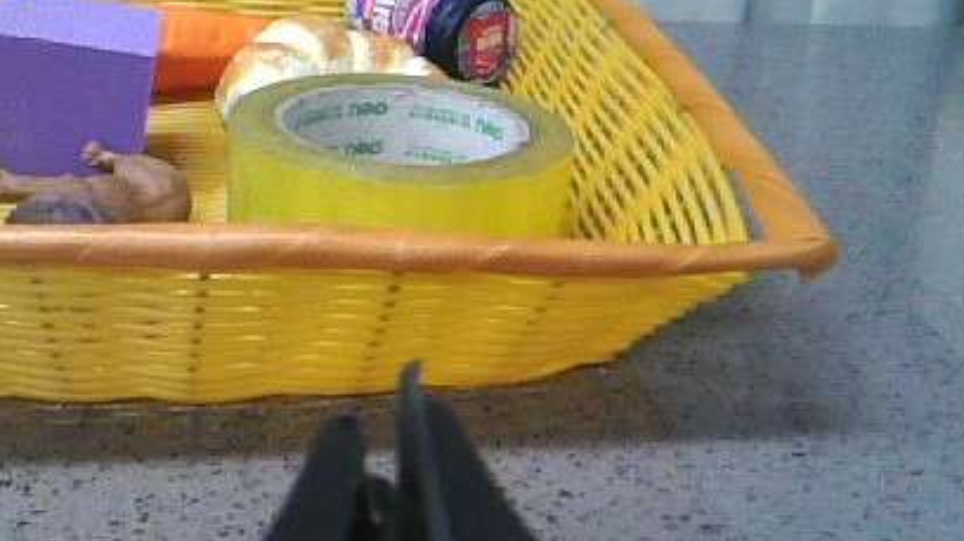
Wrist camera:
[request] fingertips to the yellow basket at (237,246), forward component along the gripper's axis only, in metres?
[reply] Roughly 0.148 m.
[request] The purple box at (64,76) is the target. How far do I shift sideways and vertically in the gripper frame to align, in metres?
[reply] The gripper should go 0.113 m left and 0.040 m down.
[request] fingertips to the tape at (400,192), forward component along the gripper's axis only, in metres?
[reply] Roughly 0.202 m.
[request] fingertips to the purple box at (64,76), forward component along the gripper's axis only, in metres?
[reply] Roughly 0.303 m.
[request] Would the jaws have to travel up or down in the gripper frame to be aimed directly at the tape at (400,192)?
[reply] For pointing at the tape at (400,192), the required vertical shift in gripper coordinates is down.
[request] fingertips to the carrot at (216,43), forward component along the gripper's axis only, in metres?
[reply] Roughly 0.417 m.
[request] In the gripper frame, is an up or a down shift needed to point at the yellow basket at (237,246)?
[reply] It's down in the gripper's frame.
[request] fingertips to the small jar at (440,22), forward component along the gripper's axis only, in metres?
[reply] Roughly 0.427 m.
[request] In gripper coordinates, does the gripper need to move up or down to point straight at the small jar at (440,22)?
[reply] To aim directly at the small jar at (440,22), the end effector must shift, in its own frame, down.
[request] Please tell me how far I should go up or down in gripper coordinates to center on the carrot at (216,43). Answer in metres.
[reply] For the arm to point straight at the carrot at (216,43), its up/down shift in the tool frame is 0.056 m down.
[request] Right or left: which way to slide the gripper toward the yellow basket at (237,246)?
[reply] Looks like left.
